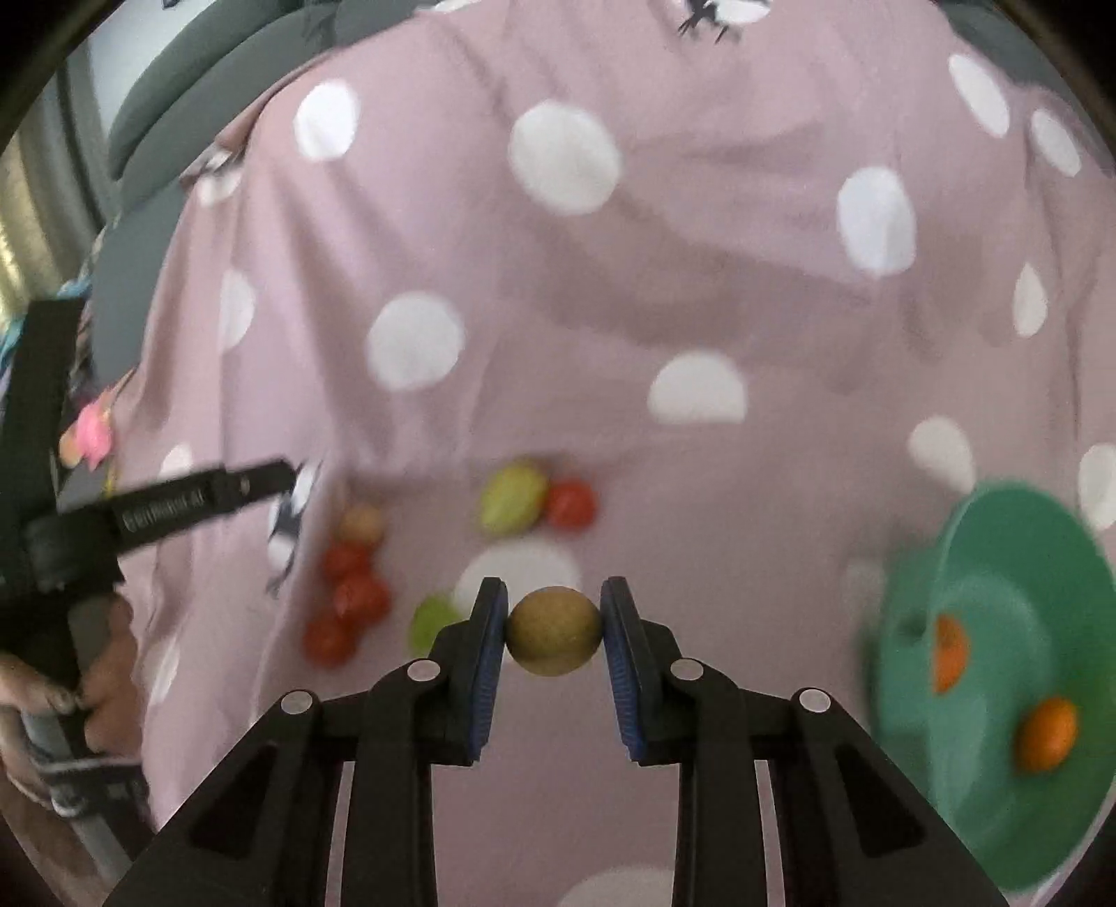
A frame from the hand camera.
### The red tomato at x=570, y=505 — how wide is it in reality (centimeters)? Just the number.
2.9

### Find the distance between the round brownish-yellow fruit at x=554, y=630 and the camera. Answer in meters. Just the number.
0.102

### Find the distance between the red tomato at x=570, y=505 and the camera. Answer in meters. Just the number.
0.229

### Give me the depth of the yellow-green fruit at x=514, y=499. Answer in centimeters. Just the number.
22.9

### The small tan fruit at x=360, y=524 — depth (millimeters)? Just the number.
244

